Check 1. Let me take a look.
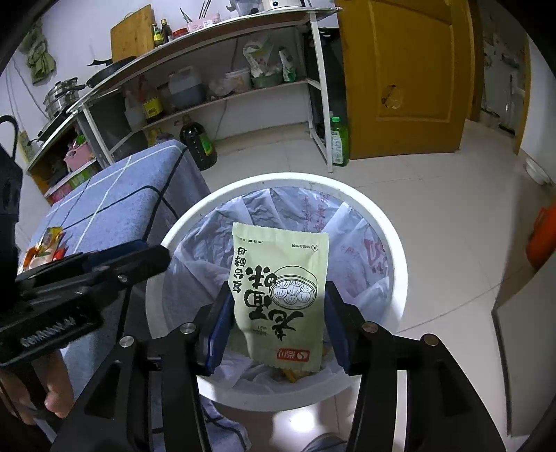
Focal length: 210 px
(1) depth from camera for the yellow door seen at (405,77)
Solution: roughly 0.636 m
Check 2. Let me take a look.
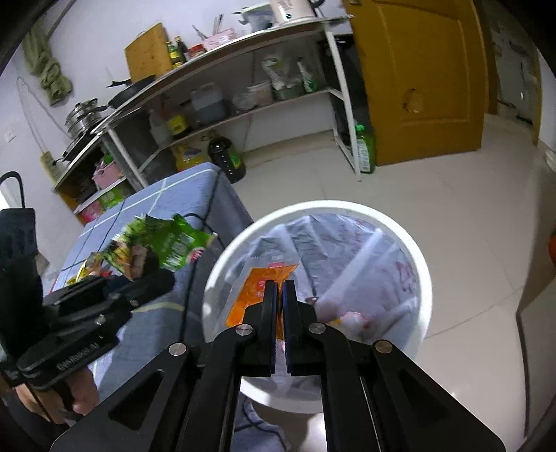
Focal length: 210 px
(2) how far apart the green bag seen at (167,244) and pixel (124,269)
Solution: roughly 0.037 m
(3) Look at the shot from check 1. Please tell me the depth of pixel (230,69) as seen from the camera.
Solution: roughly 0.884 m
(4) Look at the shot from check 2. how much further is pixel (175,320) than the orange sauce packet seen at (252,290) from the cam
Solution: roughly 0.065 m
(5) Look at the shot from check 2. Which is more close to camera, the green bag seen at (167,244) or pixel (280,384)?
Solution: the green bag seen at (167,244)
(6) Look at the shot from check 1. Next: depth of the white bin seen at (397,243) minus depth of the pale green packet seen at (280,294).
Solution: roughly 0.054 m
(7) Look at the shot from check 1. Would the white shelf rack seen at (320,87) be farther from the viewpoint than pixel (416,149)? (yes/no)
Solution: no
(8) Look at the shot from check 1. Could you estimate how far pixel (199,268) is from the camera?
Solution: roughly 0.244 m
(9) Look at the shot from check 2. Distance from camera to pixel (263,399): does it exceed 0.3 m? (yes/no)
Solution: no
